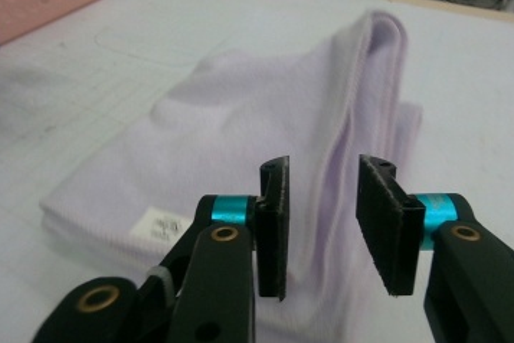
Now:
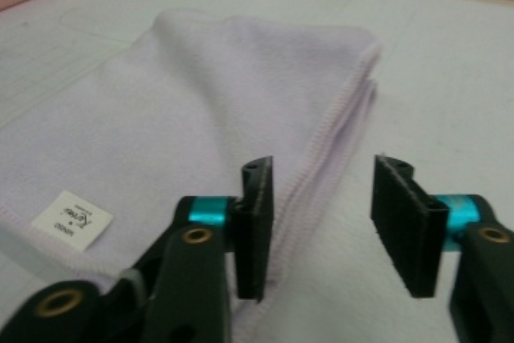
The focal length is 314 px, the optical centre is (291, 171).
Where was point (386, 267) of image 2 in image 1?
hidden
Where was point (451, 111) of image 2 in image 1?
[489, 136]
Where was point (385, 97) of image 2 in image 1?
[426, 122]
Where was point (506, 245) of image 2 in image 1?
on the gripper
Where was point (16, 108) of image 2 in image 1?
[74, 136]
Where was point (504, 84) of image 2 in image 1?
out of view
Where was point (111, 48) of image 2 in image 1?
[153, 70]
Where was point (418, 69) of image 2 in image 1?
[452, 93]
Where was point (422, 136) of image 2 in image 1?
[466, 162]
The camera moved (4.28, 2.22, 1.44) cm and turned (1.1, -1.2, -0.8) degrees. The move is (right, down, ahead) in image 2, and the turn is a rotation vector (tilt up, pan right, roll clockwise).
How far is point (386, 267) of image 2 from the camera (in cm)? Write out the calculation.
Same point in image 1: hidden, so can't triangulate
Depth ≈ 14.8 cm
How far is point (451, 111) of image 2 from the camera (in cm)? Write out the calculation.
Same point in image 1: (489, 136)
Lens distortion: small
Without the rotation = (489, 136) rotated by (-1.1, 1.2, 0.8) degrees = (498, 145)
Shift in x = 498 - 451 = 47 px
Pixels from centre = 498 - 291 = 207 px
Depth = (focal length * move right - pixels from centre * move ahead) / shift = (314 * 4.28 - 207 * 1.44) / 47 = (1343.92 - 298.08) / 47 = 1045.84 / 47 = 22.3 cm
